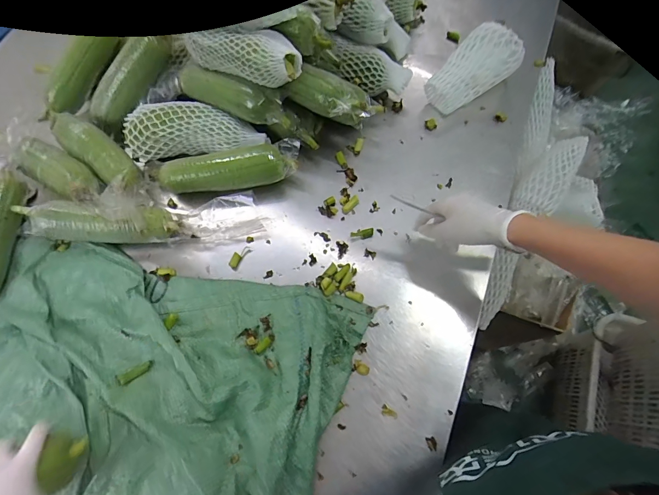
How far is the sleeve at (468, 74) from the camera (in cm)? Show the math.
Edge pixels: (434, 108), (512, 30)
True span ≈ 19.0 cm
Apparent span = √((512 - 434)² + (108 - 30)²) = 110 px
Focal length ≈ 360 px
Depth = focal length × true span / apparent span = 360 × 19.0 / 110 = 62.2 cm
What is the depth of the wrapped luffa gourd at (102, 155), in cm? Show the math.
Edge pixels: (53, 115), (137, 185)
True span ≈ 18.8 cm
Apparent span = √((137 - 53)² + (185 - 115)²) = 109 px
Depth = focal length × true span / apparent span = 360 × 18.8 / 109 = 62.1 cm
